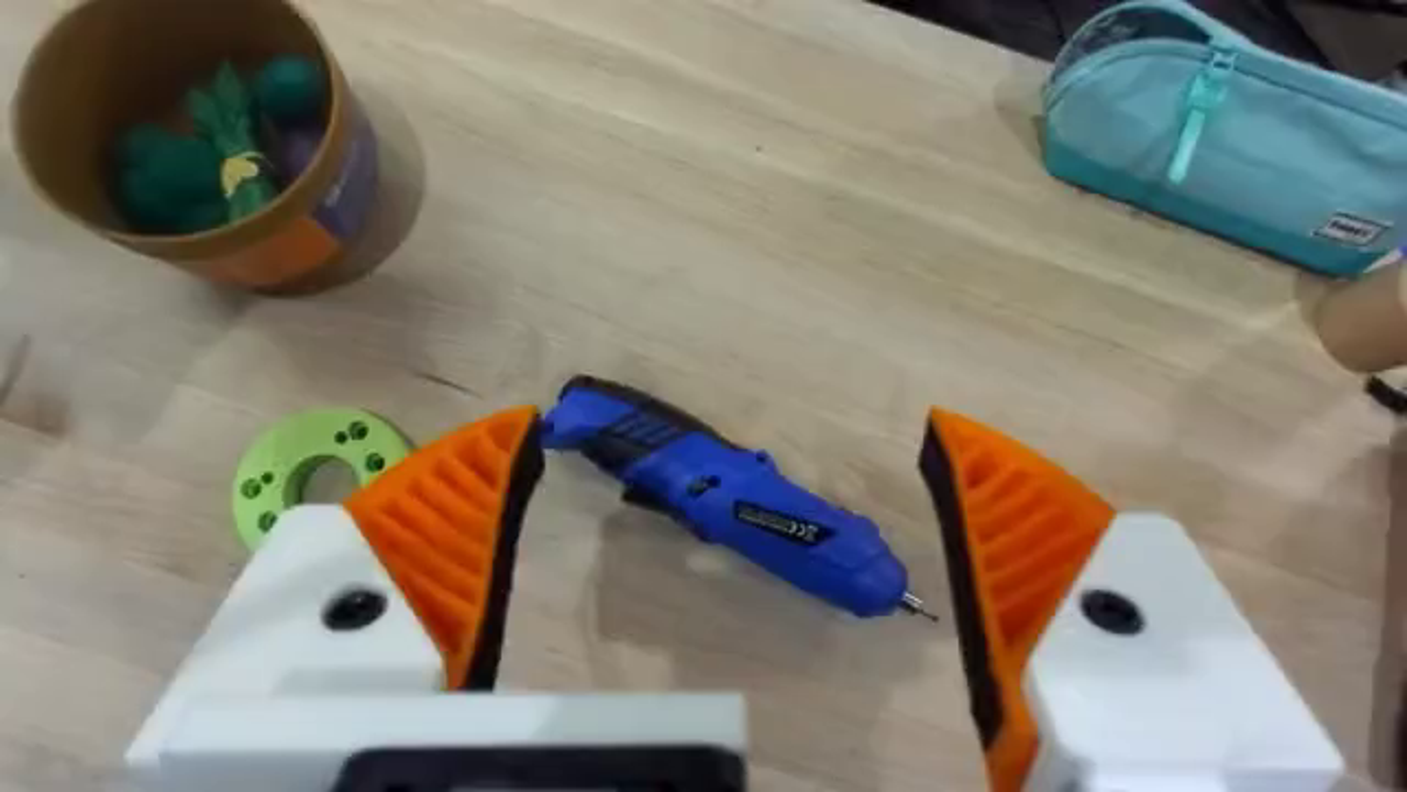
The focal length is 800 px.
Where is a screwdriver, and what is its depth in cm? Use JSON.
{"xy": [715, 496], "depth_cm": 39.6}
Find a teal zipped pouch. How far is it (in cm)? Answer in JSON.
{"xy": [1221, 122], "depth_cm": 42.4}
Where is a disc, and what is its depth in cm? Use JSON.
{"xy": [313, 458], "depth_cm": 41.1}
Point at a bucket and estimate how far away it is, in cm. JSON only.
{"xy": [190, 135], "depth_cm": 41.9}
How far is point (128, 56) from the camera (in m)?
0.385
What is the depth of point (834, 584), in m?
0.394
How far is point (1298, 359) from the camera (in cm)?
47.6
